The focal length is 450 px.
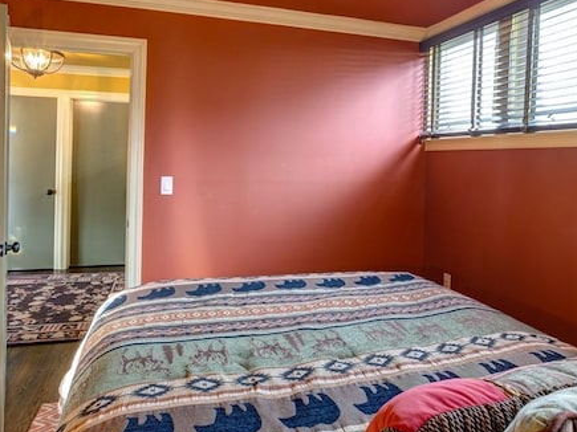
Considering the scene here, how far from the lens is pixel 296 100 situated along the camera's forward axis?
3.13 m

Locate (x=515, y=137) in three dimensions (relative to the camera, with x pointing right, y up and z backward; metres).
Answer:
(1.31, 0.46, -2.67)

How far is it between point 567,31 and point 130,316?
253 centimetres

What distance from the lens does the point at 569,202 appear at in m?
2.36

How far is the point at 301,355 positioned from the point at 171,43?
2204mm

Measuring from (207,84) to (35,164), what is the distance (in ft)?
11.1

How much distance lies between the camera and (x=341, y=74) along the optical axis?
322 centimetres

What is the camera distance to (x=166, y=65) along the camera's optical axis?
284 cm

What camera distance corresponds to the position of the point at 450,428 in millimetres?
774

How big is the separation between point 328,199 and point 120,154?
11.2 ft

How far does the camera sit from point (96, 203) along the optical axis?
5.54 meters

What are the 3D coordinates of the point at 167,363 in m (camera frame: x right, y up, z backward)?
(-0.37, -0.46, -1.40)

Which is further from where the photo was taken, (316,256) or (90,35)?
(316,256)

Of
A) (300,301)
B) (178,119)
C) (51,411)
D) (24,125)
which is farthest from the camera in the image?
(24,125)

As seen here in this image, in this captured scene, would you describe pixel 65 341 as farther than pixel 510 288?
Yes

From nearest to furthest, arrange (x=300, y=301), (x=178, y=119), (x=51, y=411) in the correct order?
1. (x=300, y=301)
2. (x=51, y=411)
3. (x=178, y=119)

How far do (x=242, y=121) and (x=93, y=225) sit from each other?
11.2 ft

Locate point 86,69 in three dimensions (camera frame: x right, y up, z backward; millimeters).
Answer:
(-2324, 1689, -5074)

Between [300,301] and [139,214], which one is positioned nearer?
[300,301]

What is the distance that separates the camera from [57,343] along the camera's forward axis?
10.8ft

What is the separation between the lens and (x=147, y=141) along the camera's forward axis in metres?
2.85

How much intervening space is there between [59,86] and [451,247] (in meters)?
4.66

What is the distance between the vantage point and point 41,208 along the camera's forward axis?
5291 millimetres
